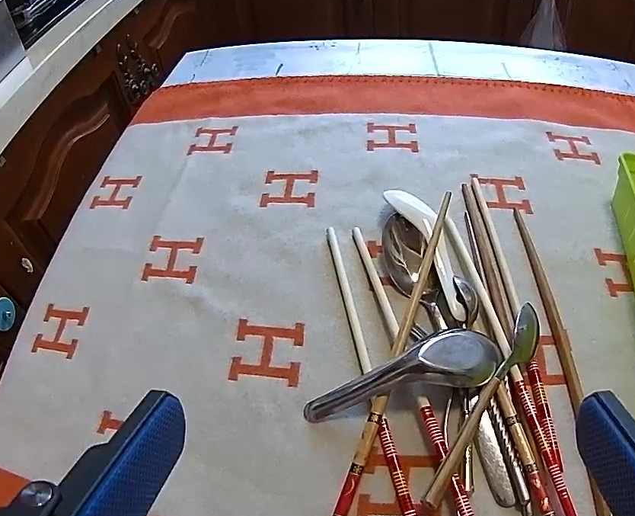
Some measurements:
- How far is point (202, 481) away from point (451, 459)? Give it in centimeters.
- 14.4 cm
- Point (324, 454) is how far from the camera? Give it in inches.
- 9.9 in
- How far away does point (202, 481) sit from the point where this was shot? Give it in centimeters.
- 24.9 cm
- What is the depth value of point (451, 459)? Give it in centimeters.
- 22.2 cm
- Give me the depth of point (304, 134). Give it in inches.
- 17.3 in
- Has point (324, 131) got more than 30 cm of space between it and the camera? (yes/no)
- yes
